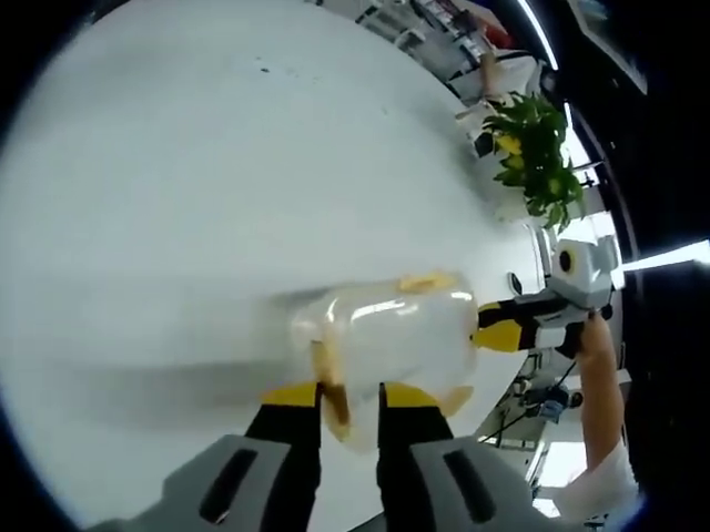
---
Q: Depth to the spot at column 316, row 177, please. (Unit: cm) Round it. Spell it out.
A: Twenty-two centimetres.
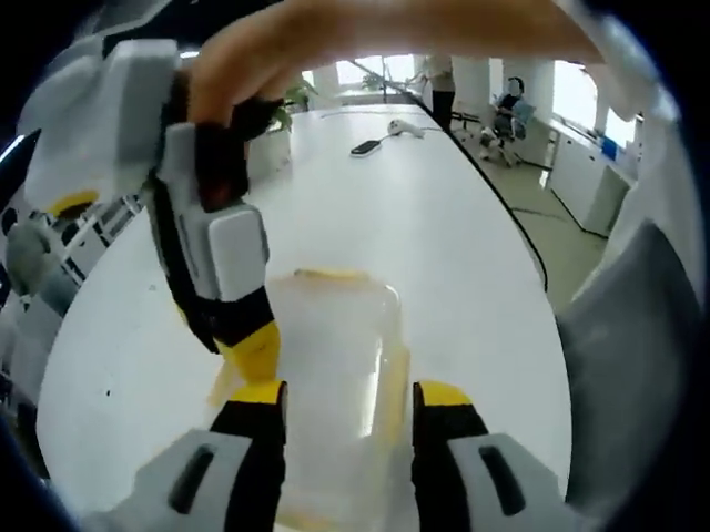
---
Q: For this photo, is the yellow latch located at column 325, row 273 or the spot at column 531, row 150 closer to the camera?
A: The yellow latch located at column 325, row 273.
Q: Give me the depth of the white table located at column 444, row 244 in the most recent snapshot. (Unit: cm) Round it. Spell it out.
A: Twenty-nine centimetres.
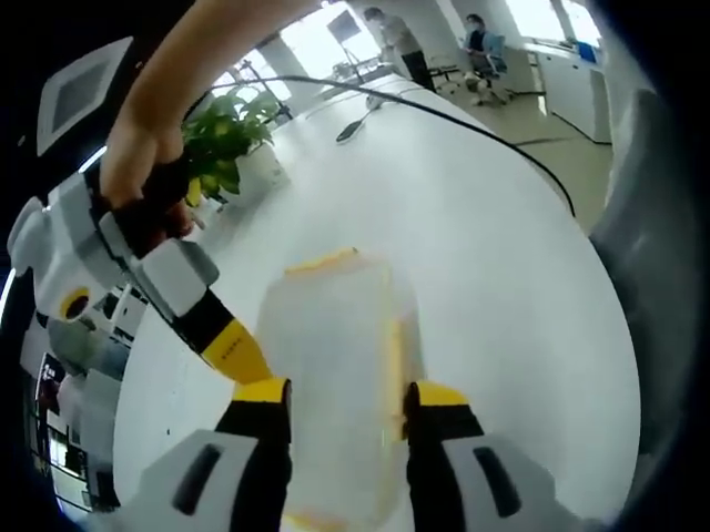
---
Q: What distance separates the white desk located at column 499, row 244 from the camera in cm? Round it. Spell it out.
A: Nineteen centimetres.
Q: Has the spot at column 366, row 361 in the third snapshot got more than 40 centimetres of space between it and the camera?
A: No.
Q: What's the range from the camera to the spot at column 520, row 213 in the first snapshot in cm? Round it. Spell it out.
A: Forty-six centimetres.
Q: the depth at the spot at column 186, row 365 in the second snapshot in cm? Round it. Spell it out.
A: Twenty-one centimetres.
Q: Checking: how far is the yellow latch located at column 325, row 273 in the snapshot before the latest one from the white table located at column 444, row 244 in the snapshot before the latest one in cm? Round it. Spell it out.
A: Sixteen centimetres.
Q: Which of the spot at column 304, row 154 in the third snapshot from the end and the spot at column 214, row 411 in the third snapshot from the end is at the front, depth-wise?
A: The spot at column 214, row 411 in the third snapshot from the end.
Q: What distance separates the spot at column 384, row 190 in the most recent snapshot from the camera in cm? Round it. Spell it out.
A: Thirty-two centimetres.
